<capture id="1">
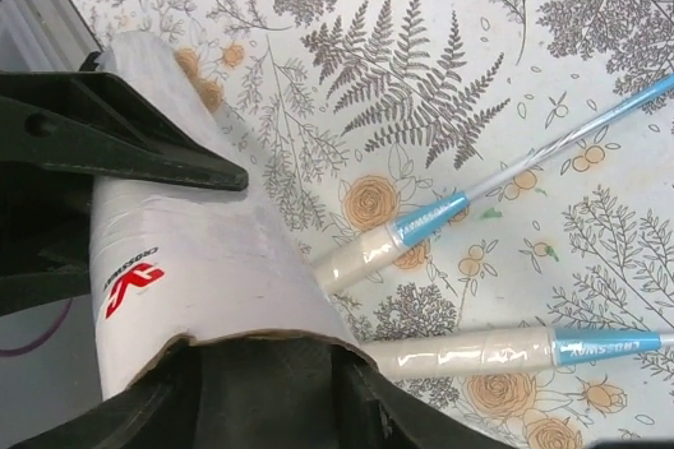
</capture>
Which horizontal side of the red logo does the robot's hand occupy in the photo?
right

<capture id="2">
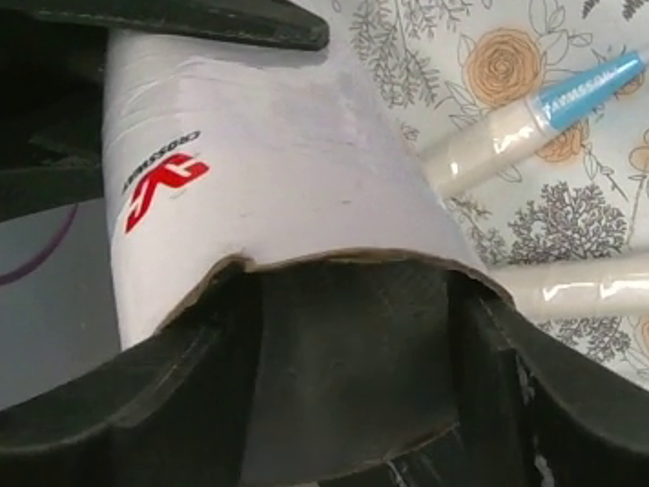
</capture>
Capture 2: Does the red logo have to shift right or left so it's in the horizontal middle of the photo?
right

